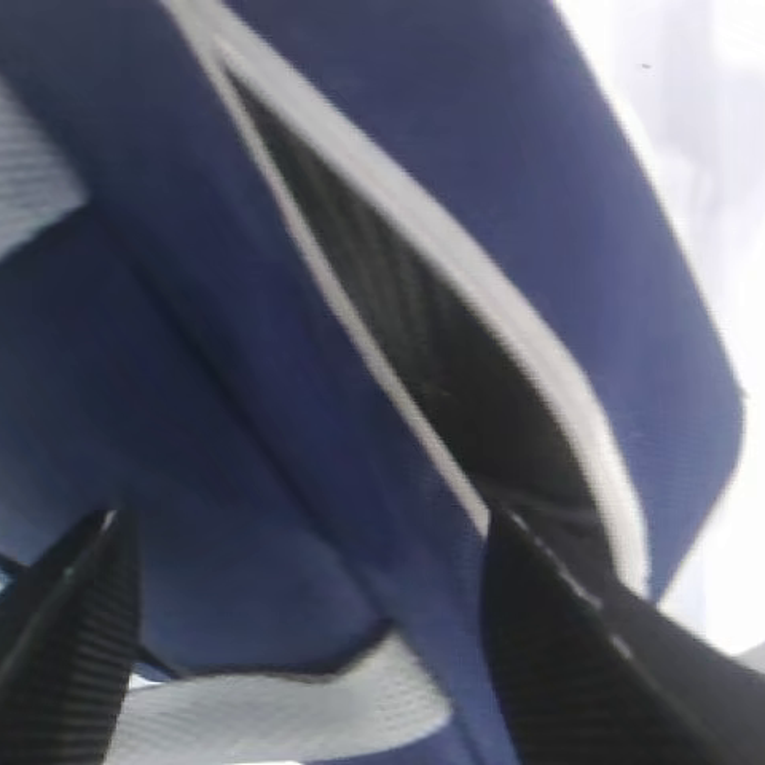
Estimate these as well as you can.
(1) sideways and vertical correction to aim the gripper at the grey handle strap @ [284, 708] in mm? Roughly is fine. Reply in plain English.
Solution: Depth aside, aligning with the grey handle strap @ [284, 708] needs a move of 5 millimetres to the left and 33 millimetres down.
